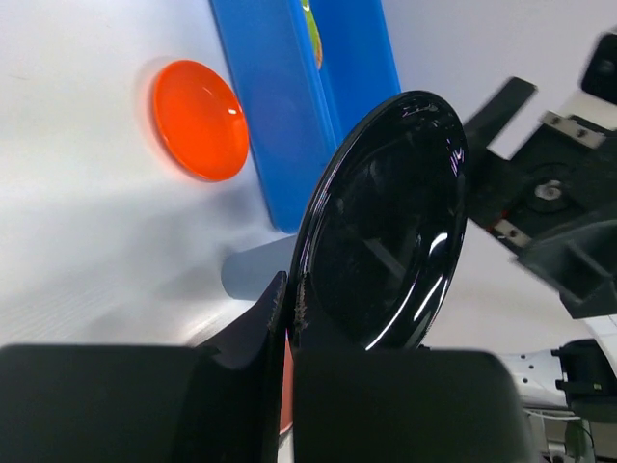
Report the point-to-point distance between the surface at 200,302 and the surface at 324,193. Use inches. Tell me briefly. Just about 13.8 inches.
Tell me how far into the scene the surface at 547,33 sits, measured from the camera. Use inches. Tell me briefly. 25.4 inches.
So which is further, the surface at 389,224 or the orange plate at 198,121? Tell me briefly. The orange plate at 198,121, by depth.
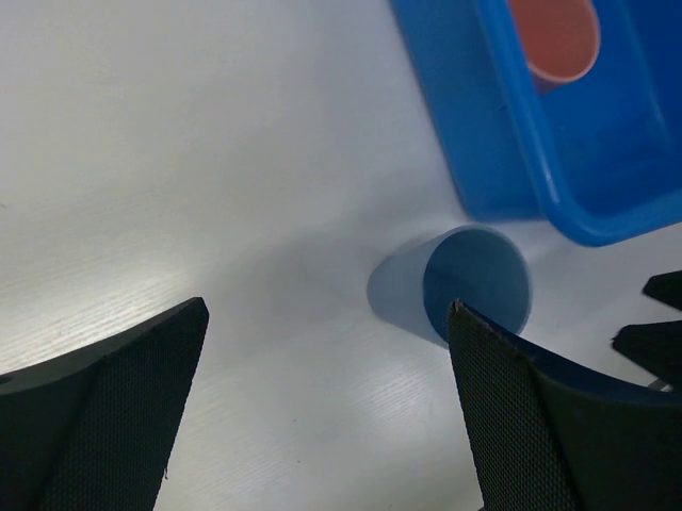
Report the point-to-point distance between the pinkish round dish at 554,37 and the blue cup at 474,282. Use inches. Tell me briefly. Just about 7.7 inches.
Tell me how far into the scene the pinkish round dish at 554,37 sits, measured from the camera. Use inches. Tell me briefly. 12.4 inches.
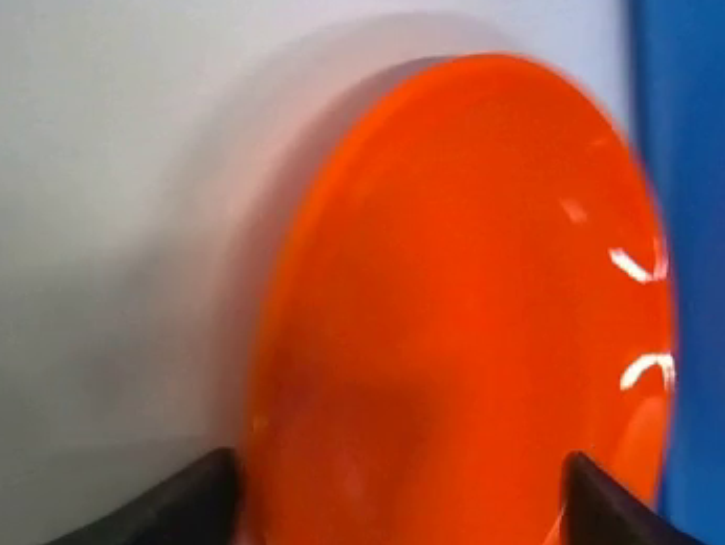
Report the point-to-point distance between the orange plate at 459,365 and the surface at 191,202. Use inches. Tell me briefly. Just about 2.9 inches.
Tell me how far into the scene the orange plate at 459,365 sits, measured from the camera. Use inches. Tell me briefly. 7.3 inches.
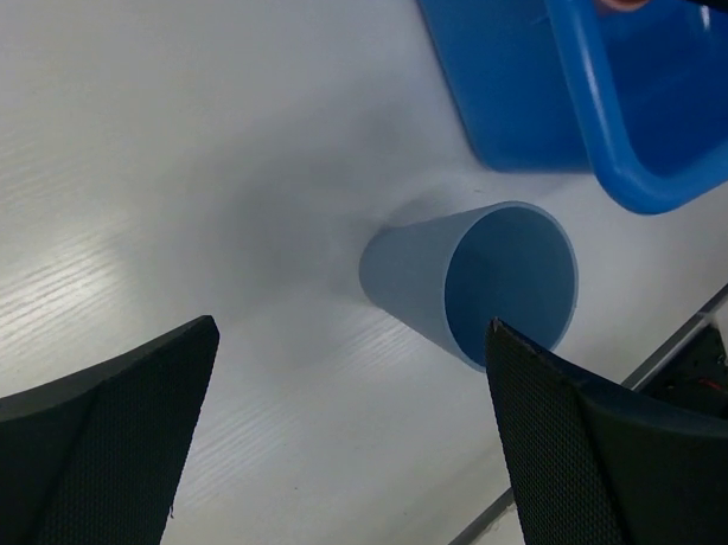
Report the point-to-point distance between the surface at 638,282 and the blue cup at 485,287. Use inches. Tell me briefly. Just about 9.6 inches.
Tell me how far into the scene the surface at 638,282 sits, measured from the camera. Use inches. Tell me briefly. 17.9 inches.
